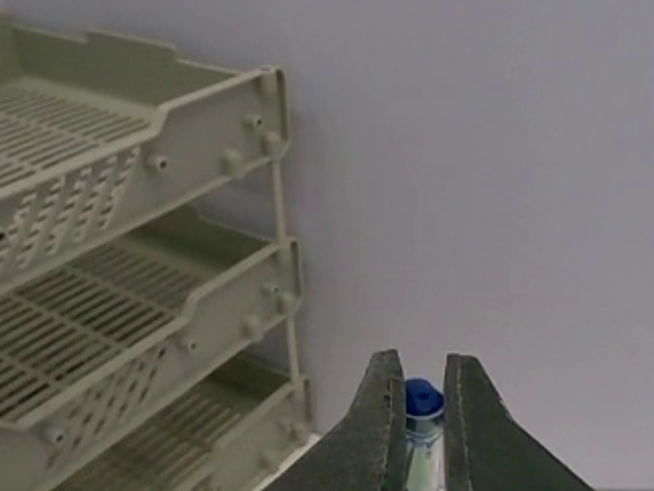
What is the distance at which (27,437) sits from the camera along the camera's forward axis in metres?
0.360

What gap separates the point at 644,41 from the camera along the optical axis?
318 millimetres

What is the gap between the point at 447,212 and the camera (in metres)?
0.414

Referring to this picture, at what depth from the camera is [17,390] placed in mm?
440

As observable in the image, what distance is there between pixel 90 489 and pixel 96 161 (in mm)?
253

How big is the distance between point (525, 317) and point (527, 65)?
132 mm

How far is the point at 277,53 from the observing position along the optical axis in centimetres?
44.1

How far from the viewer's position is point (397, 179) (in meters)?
0.425

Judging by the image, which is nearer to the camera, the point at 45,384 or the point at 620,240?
the point at 620,240

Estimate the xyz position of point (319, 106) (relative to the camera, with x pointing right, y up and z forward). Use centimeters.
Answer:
(-0.3, 7.5, 43.8)

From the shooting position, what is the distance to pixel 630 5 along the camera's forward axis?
0.316m

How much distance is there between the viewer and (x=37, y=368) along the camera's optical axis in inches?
17.91

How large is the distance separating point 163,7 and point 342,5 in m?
0.128

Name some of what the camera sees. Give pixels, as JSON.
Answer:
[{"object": "slim blue-capped pen", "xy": [419, 431]}]

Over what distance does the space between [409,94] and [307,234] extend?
0.119 m

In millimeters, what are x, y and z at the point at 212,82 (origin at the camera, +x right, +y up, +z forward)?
(-63, 92, 461)

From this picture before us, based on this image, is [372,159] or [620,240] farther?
[372,159]

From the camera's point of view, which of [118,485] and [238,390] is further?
[238,390]
